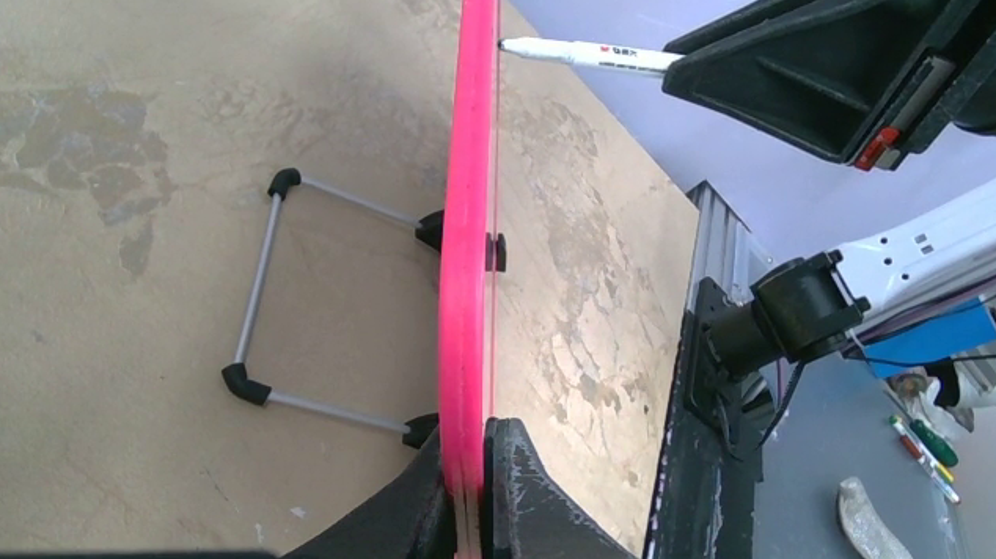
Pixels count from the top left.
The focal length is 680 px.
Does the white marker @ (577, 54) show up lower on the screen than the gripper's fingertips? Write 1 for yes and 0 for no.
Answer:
0
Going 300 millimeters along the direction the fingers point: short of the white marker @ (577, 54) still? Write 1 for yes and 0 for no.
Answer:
0
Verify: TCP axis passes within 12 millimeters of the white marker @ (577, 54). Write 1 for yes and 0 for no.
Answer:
0
